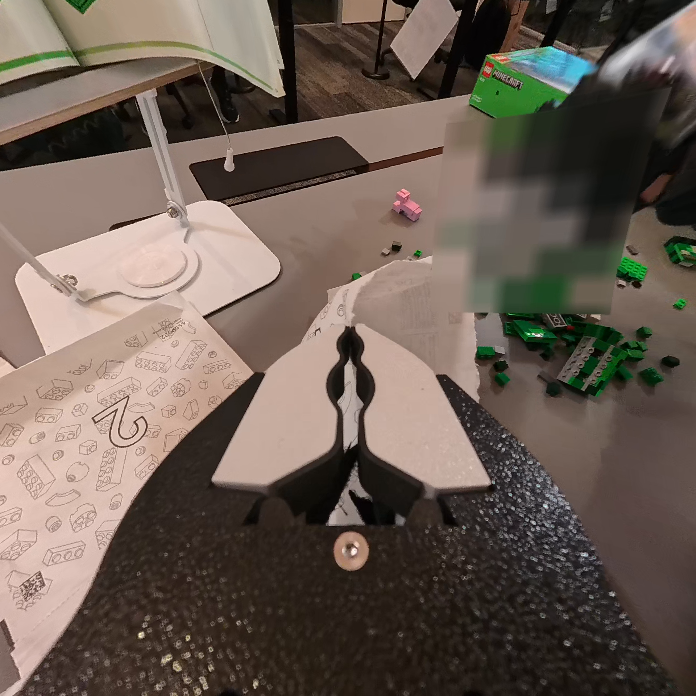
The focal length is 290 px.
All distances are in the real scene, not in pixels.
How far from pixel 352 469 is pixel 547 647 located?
0.538 feet

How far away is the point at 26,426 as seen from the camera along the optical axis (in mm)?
221

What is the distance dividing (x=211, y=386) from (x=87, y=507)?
4.35 inches

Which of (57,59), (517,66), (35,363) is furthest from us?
(517,66)

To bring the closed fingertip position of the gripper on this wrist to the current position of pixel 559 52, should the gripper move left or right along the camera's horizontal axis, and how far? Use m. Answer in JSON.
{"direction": "right", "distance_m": 0.443}

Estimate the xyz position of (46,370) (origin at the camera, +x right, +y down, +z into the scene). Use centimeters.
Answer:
(-23.5, 1.8, 22.7)

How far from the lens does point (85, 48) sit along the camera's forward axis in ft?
0.533

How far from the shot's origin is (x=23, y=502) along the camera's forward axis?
19.9cm

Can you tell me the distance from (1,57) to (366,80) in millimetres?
3158

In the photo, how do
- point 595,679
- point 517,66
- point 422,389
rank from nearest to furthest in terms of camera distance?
point 595,679, point 422,389, point 517,66

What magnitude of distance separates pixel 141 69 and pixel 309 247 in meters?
0.197

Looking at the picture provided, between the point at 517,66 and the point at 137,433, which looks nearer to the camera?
the point at 137,433

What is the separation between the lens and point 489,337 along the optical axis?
315 mm

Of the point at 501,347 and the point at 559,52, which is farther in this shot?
the point at 559,52

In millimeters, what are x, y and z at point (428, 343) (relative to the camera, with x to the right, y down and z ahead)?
(42, -3, 152)

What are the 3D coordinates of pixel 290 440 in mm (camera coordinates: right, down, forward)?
(-15, 23, 73)

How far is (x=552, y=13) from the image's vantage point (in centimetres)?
383.0

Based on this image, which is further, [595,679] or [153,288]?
[153,288]

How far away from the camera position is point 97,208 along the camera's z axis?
0.357 m

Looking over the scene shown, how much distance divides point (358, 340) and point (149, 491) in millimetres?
78

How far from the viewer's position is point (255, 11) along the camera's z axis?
0.235 metres

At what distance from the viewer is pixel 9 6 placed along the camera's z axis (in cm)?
12.8

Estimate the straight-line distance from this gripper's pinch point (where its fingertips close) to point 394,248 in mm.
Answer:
258

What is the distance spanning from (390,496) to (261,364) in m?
0.222

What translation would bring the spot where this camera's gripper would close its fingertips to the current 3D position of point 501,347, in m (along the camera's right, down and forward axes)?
(0.157, 0.008, 0.155)

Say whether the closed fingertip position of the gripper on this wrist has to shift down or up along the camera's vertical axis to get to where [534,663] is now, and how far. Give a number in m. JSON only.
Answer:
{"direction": "down", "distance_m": 0.051}

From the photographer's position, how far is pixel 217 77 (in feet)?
5.910
